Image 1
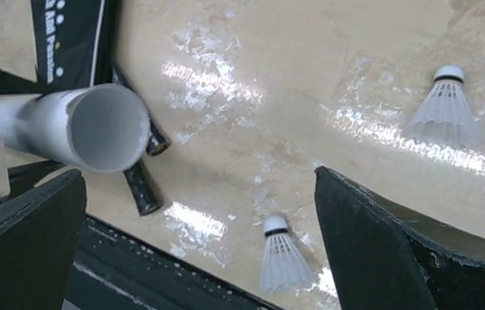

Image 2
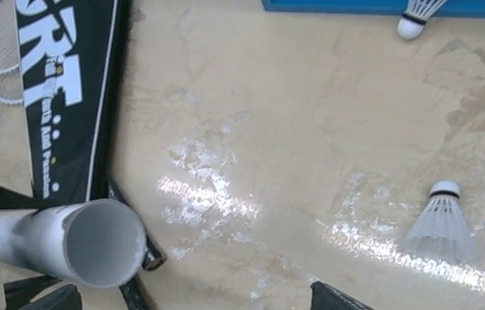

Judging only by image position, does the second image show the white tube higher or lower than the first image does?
lower
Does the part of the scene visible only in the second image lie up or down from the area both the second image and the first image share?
up
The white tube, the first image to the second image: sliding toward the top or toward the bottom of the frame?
toward the bottom
